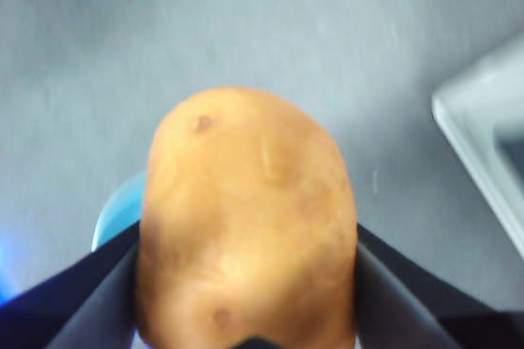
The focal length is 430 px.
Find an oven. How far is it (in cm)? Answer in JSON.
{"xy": [500, 155], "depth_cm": 34.9}
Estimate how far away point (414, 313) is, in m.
0.09
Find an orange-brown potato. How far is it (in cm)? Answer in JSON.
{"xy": [248, 230], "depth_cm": 8.7}
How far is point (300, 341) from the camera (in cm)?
8.9
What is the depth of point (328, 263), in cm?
9.2
